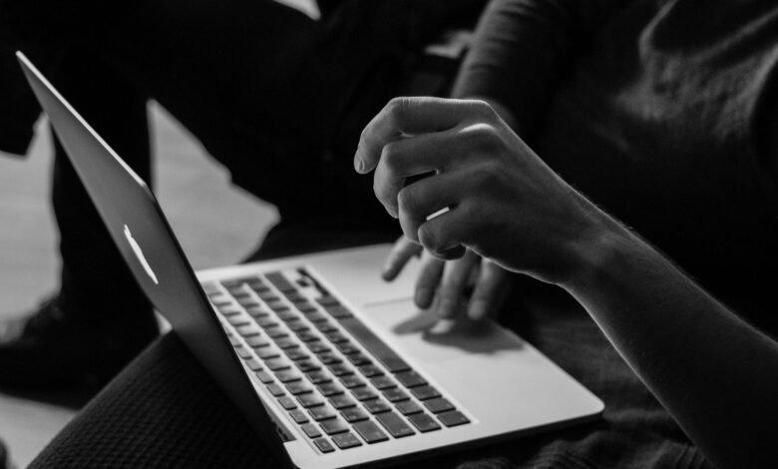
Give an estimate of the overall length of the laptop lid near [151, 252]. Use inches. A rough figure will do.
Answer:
12 inches.
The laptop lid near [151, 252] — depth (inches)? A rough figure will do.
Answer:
40 inches.
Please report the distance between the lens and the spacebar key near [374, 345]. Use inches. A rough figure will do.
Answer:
45 inches.
